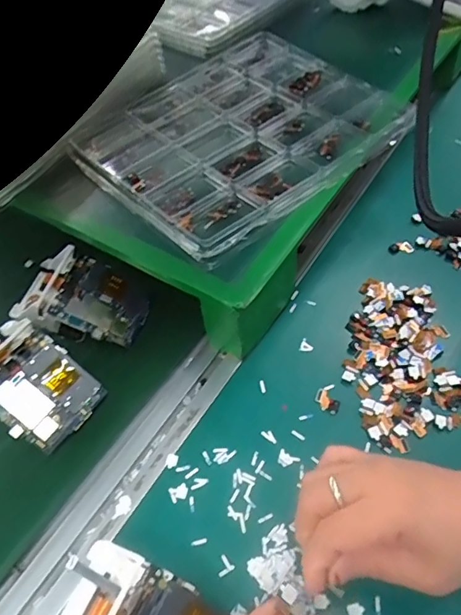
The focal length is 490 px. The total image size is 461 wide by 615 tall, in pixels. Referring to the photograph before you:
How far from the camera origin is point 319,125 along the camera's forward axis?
485 mm

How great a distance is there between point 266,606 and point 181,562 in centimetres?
9.5

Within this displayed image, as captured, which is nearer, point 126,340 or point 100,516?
point 100,516

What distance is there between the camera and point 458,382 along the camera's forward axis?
0.409 meters

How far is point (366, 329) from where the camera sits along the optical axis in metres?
0.451

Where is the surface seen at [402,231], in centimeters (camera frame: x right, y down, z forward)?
(18.6, -8.3, 53.2)

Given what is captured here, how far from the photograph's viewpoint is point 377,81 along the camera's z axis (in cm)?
72.2

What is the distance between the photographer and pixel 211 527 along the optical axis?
360mm

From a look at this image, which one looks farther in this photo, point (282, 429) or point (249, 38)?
point (249, 38)

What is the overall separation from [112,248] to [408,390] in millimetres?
277

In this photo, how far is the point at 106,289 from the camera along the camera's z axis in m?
0.465

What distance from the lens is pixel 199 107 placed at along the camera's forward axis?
0.528 metres

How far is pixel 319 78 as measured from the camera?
21.17 inches

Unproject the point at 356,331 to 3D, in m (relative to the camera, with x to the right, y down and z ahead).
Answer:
(0.116, 0.022, 0.452)

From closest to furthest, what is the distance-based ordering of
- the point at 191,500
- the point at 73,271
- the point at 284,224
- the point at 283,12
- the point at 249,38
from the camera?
the point at 191,500 < the point at 284,224 < the point at 73,271 < the point at 249,38 < the point at 283,12

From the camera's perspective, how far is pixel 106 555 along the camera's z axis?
1.049 ft

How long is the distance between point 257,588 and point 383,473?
13.3 cm

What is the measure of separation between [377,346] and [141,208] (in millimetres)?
238

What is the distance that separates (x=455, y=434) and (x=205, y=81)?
445 mm

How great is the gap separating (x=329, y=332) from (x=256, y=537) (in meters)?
0.189

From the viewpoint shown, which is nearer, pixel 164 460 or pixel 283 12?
pixel 164 460

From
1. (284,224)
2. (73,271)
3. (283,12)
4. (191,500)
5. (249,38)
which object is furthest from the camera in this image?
(283,12)

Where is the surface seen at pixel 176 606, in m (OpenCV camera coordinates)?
(-0.033, 0.180, 0.297)
